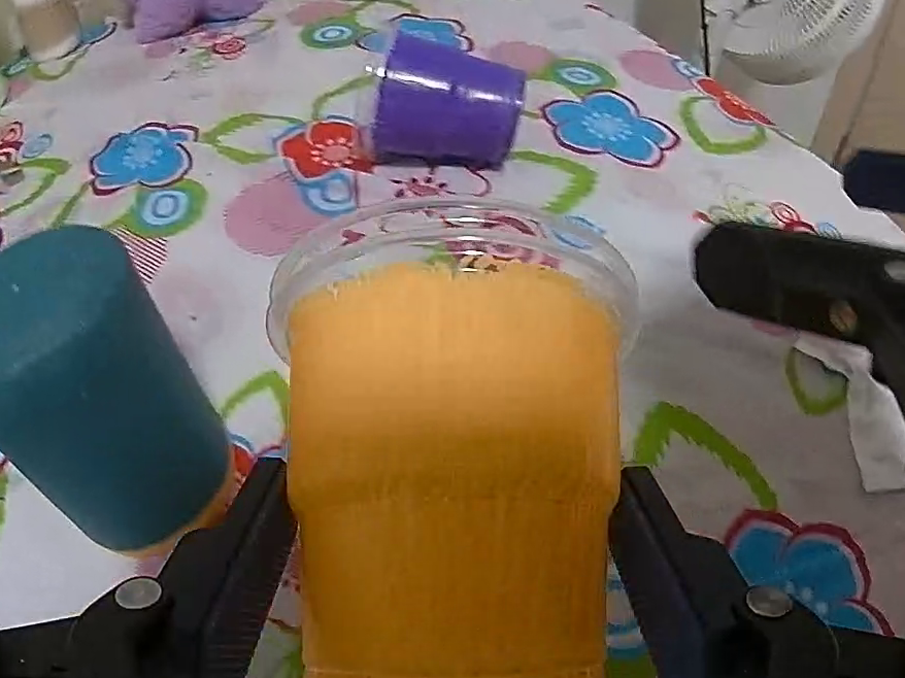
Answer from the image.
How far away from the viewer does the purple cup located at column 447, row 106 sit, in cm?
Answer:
29.8cm
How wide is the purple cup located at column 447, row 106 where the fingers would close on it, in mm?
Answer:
72mm
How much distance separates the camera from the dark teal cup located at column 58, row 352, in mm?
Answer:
127mm
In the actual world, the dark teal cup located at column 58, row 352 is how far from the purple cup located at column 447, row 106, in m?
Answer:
0.222m
